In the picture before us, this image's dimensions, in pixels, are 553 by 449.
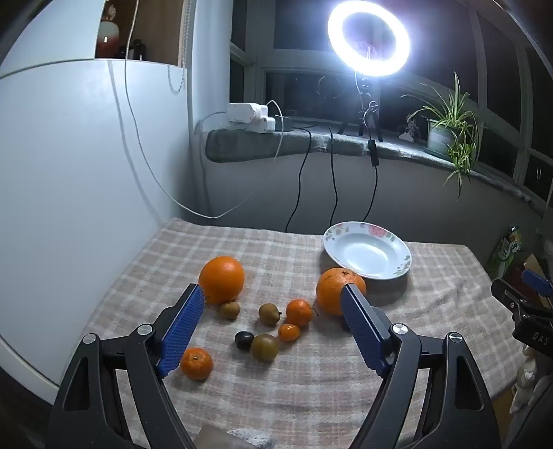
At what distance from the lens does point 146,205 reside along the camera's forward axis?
39.1 cm

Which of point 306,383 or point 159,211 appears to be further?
point 159,211

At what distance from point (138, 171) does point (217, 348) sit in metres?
0.35

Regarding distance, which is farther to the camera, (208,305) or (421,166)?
(421,166)

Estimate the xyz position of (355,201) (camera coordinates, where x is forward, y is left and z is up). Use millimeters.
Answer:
(541, -223, 77)

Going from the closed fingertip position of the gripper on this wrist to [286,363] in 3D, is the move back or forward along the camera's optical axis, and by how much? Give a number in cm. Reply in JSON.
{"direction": "forward", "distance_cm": 8.6}

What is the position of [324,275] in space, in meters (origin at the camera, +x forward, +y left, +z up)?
(0.288, -0.072, -0.064)

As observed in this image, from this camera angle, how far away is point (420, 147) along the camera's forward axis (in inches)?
24.65

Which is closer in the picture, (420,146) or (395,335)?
(395,335)

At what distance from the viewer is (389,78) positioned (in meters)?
0.85

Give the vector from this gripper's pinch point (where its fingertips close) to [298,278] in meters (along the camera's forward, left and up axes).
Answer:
(0.214, -0.043, -0.045)

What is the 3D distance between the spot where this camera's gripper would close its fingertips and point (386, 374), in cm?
8.8

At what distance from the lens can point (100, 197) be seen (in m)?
0.26

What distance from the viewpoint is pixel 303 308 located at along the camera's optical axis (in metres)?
0.25

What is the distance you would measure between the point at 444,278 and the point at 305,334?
0.32 meters

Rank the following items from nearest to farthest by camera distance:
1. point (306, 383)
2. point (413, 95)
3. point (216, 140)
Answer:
point (306, 383), point (216, 140), point (413, 95)

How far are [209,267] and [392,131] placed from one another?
1.24 metres

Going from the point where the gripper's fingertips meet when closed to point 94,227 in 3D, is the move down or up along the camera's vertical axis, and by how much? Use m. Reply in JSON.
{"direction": "up", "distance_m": 0.039}

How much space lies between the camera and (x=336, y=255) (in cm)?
36.7

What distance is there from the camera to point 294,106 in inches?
43.99

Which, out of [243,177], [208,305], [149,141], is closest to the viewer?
[208,305]

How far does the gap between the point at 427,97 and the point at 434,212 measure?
93.1 cm

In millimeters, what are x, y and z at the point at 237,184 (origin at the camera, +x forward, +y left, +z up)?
(576, 98, 126)

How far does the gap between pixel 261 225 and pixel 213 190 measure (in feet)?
0.58

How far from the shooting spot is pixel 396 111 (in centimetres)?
94.1

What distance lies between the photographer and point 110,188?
0.923 feet

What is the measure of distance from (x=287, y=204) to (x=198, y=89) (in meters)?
0.43
